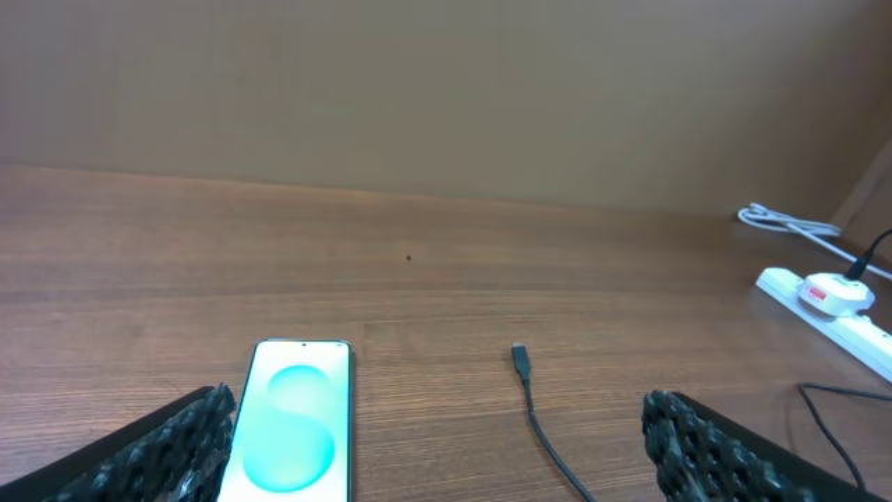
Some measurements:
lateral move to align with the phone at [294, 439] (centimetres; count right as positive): -9.0
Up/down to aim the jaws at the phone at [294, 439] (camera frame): down
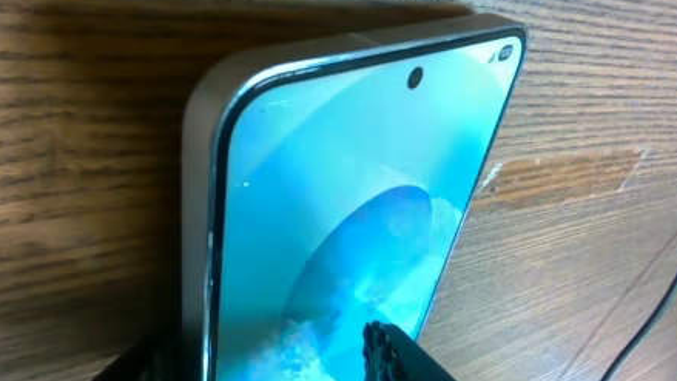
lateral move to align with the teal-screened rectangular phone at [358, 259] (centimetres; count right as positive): 1.5
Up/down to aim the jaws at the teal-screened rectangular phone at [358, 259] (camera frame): up
